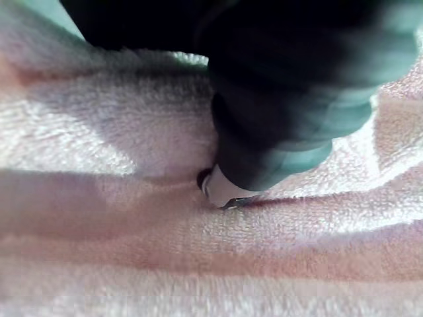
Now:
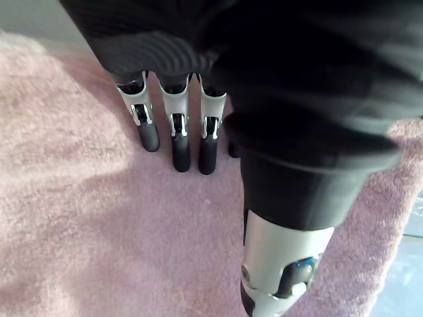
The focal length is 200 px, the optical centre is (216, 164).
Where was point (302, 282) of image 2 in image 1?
on the gripper
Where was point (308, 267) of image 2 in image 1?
moved
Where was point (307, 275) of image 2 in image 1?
moved
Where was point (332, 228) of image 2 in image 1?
on the gripper
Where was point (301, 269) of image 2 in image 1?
moved
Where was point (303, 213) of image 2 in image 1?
on the gripper
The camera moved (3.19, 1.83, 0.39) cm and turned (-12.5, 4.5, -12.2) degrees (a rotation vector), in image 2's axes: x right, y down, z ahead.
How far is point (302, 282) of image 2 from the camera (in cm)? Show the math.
Match in image 1: it moves with the camera, so can't triangulate
Estimated depth ≈ 7.5 cm
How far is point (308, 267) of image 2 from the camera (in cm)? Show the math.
Match in image 1: it moved, so can't triangulate
Estimated depth ≈ 7.2 cm
